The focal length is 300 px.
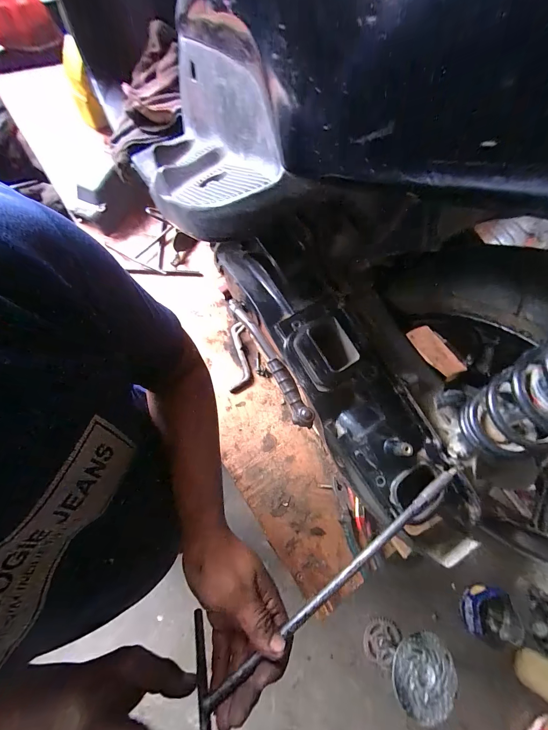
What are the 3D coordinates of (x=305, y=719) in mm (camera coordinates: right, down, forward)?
(110, 1218, 1030)

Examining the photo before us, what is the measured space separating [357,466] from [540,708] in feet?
5.14

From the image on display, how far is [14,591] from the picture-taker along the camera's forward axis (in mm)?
198

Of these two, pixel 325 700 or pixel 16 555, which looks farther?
pixel 325 700

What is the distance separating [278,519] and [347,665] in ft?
3.23

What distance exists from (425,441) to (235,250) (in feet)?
1.05

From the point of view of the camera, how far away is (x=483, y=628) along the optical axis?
112.4 centimetres

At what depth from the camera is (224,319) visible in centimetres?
70.0

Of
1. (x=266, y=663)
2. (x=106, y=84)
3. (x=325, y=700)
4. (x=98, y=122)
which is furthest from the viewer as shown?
(x=325, y=700)

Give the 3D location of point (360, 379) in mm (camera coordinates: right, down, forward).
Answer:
(98, 16, 337)

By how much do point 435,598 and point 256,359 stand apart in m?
1.22

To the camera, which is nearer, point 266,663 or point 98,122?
point 266,663

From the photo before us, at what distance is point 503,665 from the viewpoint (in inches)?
45.34

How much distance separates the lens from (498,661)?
1.16 meters

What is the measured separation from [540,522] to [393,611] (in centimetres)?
105.0

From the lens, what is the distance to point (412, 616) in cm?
113.9

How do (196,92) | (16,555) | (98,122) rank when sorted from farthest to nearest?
(98,122) → (196,92) → (16,555)

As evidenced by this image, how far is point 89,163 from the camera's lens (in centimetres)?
87.6

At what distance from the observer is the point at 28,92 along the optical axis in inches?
31.75

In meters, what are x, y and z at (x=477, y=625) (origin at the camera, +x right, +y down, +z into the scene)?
(0.762, 0.976, 1.126)

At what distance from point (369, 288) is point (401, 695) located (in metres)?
1.22

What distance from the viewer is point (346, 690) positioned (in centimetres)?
105.2

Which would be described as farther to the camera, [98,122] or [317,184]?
[98,122]
